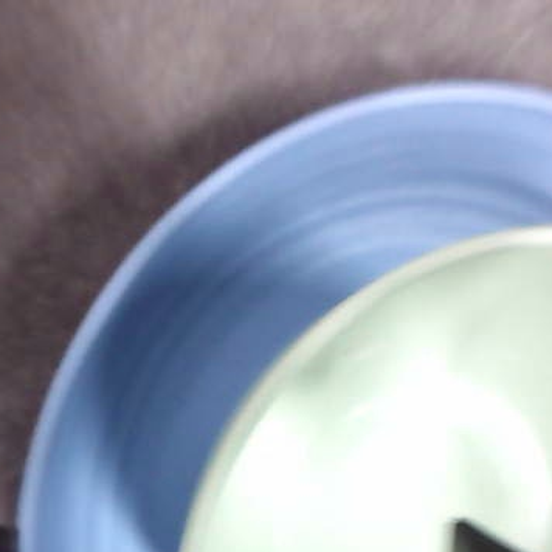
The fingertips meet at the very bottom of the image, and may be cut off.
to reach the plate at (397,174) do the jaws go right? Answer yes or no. Yes
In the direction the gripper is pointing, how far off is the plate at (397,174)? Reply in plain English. Measured along the approach axis, the fingertips are short of the plate at (397,174) by 6.3 centimetres.
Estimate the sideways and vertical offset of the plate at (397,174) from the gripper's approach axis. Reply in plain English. The in-plane displacement from the gripper axis to the plate at (397,174) amounts to 3.6 centimetres right and 5.7 centimetres up.
